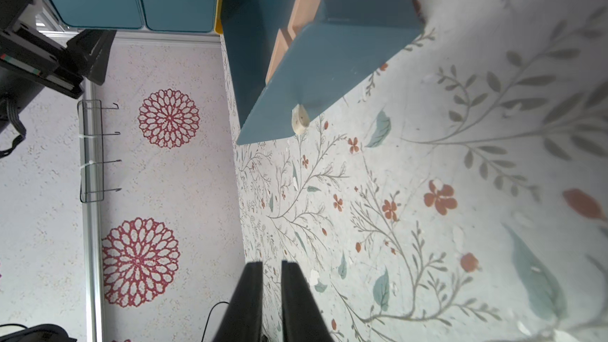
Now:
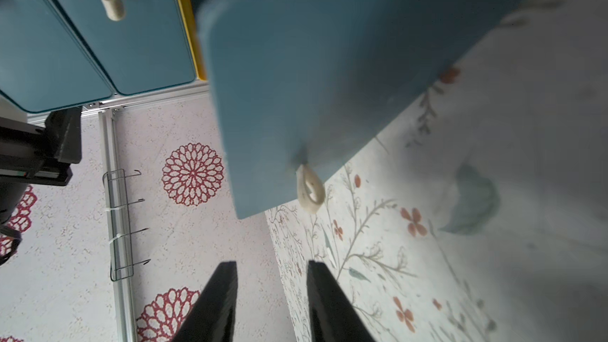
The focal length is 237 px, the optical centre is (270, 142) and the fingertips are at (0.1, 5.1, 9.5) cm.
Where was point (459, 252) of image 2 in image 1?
[371, 156]
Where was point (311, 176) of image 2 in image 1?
[302, 112]
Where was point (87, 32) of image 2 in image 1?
out of view
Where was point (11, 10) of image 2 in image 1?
out of view
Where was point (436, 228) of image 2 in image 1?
[363, 146]
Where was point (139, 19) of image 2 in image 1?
out of view
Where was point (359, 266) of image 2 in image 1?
[315, 182]
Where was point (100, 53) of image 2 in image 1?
out of view
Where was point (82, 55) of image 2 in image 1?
out of view
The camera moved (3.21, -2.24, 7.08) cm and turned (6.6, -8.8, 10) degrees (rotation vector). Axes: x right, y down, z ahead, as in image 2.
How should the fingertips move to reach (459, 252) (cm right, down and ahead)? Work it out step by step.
Same point in image 1: (371, 156)
Lens distortion: small
Corrected for the turn = (371, 156) rotated by (-6.6, 8.8, -10) degrees = (422, 163)
Shift in y = 163 - 252 = -89 px
Pixels from centre = 163 - 142 = 21 px
Depth = (focal length × move down - pixels from centre × move ahead) / shift = (237 × (-2.24) - 21 × 7.08) / (-89) = (-530.88 - 148.68) / (-89) = -679.56 / (-89) = 7.6 cm
Right of the camera ≈ 6.1 cm
Down from the camera ≈ 3.3 cm
Offset = (right, down, depth) - fingertips = (6.1, 3.3, 7.6) - (0.1, 5.1, 9.5) = (6.0, -1.8, -1.9) cm
Between the fingers? no
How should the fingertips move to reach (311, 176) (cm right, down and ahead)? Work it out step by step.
Same point in image 1: (302, 112)
Lens distortion: small, but non-square pixels can throw off triangulation
Depth ≈ 10.7 cm
Right of the camera = (x - centre x) × depth / focal length = (311 - 270) × 10.7 / 237 = 1.9 cm
Down from the camera = (y - centre y) × depth / focal length = (176 - 142) × 10.7 / 237 = 1.5 cm
Offset = (right, down, depth) - fingertips = (1.9, 1.5, 10.7) - (0.1, 5.1, 9.5) = (1.8, -3.6, 1.2) cm
Between the fingers? no
